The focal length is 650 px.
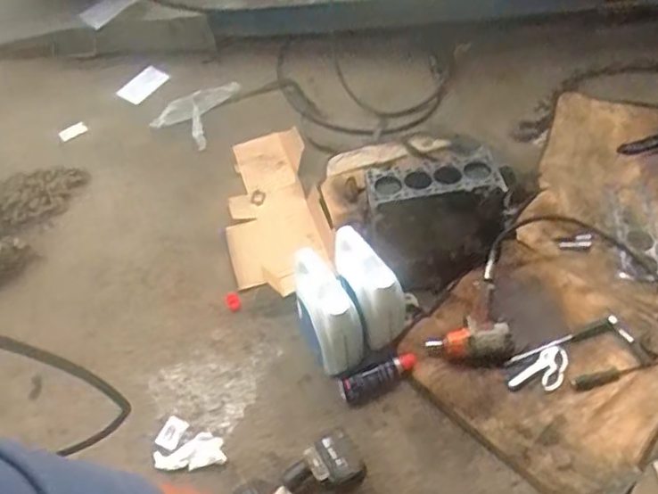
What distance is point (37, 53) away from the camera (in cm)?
253.9

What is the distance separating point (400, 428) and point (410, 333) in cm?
21.7

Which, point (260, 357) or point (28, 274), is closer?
point (260, 357)

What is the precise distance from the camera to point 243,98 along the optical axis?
2.051 meters

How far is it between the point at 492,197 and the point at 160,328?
2.953 ft

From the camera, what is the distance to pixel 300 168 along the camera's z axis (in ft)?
5.863

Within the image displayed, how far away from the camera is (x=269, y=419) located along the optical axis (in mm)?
1509

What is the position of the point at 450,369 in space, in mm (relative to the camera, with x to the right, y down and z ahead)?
(282, 284, 1502)

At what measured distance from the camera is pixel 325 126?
1.830 metres

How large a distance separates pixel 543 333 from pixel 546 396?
149 mm

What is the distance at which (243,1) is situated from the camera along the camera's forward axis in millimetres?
2223

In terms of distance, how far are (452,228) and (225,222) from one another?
61.1cm

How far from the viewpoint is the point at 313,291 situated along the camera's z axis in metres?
1.380

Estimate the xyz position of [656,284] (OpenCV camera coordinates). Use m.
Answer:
(0.812, 0.092, 1.606)

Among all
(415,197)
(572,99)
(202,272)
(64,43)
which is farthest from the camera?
(64,43)

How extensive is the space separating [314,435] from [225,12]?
1.484 m

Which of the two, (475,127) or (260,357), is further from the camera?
(475,127)

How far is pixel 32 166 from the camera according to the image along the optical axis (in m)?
2.110

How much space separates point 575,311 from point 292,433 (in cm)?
73.4

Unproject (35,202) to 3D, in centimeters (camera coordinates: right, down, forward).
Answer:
(-93.3, -14.0, 205.9)

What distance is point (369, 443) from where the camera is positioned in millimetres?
1445

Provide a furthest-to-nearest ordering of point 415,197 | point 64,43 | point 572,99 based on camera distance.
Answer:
point 64,43 → point 572,99 → point 415,197
